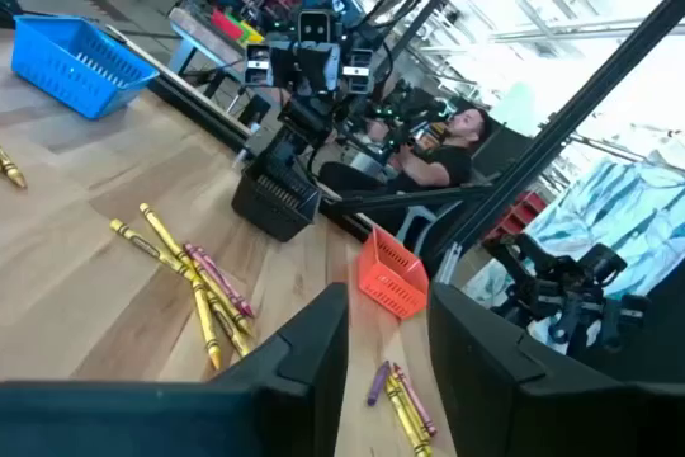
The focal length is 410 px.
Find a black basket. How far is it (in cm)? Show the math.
Location: (274, 201)
Edges: (242, 177), (311, 222)
Span in the image = √((311 − 242)² + (222 − 177)²) = 82 px
Real span ≈ 10.4 cm
Distance = focal length × real span ÷ span in the image = 410 × 10.4 ÷ 82 = 52.0 cm
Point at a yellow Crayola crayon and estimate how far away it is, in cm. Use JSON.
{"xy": [207, 321], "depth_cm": 34.1}
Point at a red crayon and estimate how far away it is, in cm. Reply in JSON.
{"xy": [398, 372], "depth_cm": 48.3}
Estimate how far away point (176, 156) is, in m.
0.549
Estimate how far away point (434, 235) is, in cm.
83.5
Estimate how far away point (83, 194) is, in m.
0.367
